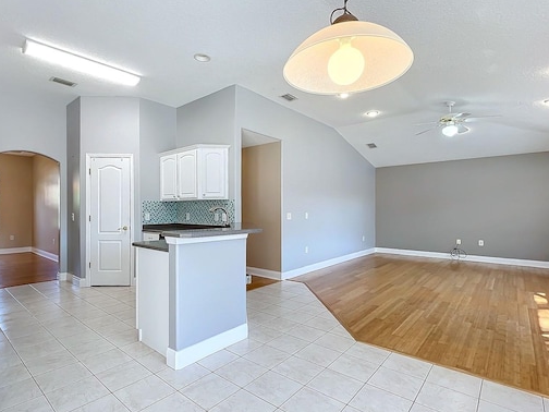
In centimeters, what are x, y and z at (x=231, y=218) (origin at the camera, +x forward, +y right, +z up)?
(458, -65, -19)

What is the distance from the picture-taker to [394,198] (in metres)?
8.76

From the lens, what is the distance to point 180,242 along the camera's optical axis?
2383mm

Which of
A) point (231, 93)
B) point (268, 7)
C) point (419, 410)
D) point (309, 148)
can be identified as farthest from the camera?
point (309, 148)

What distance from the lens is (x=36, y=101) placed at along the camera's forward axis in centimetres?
498

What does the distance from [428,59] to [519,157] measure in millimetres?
5295

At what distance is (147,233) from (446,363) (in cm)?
422

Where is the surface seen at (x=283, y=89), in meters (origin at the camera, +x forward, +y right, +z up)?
(4.69, 0.12, 1.73)

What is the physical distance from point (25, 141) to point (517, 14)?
6439mm

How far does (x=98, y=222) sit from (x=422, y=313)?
4874 mm

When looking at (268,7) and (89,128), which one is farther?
(89,128)

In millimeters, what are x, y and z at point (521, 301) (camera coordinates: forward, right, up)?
(4504, 3400, -1328)

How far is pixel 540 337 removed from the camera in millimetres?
3260

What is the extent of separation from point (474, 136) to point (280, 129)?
4.23 m

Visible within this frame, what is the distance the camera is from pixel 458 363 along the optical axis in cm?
264

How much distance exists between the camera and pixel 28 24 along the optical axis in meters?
2.87

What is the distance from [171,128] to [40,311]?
135 inches

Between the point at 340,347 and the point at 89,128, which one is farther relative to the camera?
the point at 89,128

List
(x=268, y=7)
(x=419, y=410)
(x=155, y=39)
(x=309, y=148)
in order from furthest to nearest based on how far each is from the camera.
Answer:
(x=309, y=148), (x=155, y=39), (x=268, y=7), (x=419, y=410)

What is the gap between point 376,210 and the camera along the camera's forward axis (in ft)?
29.5

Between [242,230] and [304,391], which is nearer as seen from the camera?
[304,391]

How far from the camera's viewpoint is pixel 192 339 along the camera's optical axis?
2.49 metres

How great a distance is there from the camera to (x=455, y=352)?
9.32ft
